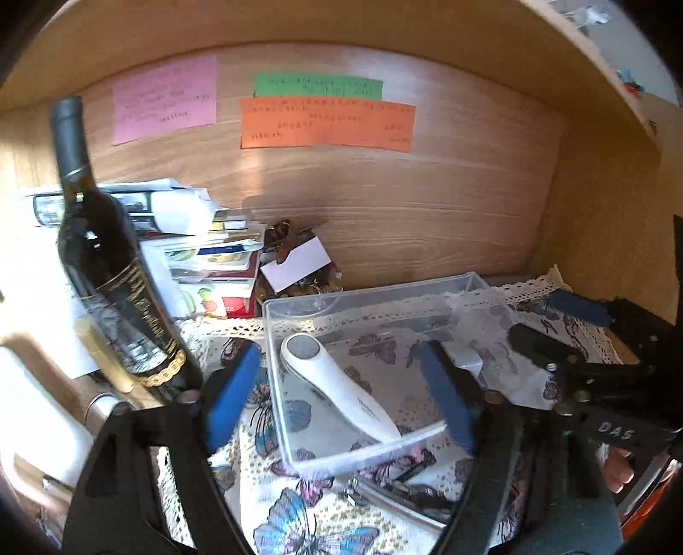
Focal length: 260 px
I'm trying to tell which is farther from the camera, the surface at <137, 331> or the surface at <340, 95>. The surface at <340, 95>.
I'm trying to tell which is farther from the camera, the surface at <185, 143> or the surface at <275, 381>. The surface at <185, 143>.
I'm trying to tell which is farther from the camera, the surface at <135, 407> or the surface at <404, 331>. The surface at <404, 331>.
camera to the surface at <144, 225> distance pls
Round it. 0.17 metres.
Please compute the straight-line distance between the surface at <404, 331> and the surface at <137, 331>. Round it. 0.28 metres.
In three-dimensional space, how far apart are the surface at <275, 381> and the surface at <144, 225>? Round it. 0.16 metres.
